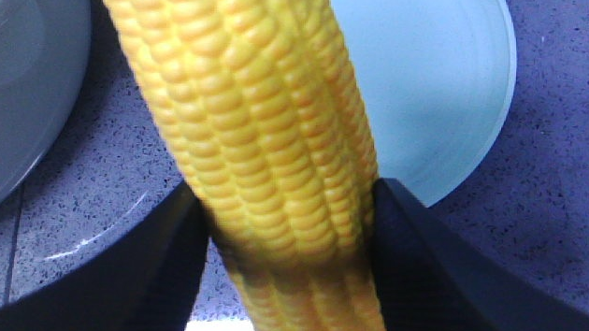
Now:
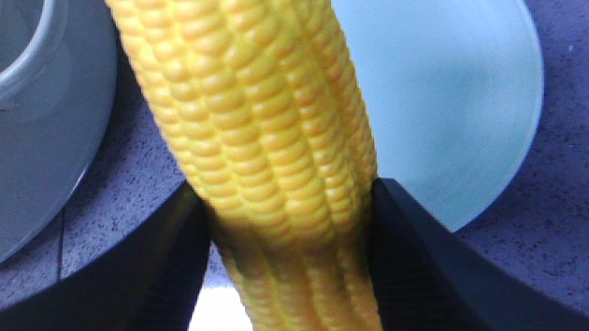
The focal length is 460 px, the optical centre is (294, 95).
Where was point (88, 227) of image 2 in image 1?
[48, 207]
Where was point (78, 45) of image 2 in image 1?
[49, 12]
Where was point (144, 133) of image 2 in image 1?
[114, 111]
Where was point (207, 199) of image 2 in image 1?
moved
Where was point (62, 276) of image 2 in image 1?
[17, 257]
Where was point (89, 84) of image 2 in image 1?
[59, 53]
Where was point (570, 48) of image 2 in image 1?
[542, 39]
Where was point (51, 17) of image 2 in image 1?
out of view
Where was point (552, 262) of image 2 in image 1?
[522, 246]
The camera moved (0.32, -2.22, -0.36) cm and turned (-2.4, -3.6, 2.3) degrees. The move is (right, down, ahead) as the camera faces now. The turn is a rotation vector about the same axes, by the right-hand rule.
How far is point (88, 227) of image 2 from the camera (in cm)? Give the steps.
Match in image 1: (48, 207)
Lens distortion: small
Without the rotation = (48, 207) rotated by (2.4, 3.6, -2.3) degrees = (90, 193)
Disparity in y = 193 − 227 = -34 px
Pixels from centre = 193 − 95 = 98 px
Depth = (focal length × move down − pixels from centre × move ahead) / disparity = (460 × (-2.22) − 98 × (-0.36)) / (-34) = (-1021.2 − (-35.28)) / (-34) = -985.92 / (-34) = 29.0 cm
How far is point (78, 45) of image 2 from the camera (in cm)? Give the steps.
Match in image 1: (49, 12)
Lens distortion: small
Without the rotation = (49, 12) rotated by (2.4, 3.6, -2.3) degrees = (80, 4)
Disparity in y = 4 − 45 = -41 px
Pixels from centre = 4 − 95 = -91 px
Depth = (focal length × move down − pixels from centre × move ahead) / disparity = (460 × (-2.22) − (-91) × (-0.36)) / (-41) = (-1021.2 − 32.76) / (-41) = -1053.96 / (-41) = 25.7 cm
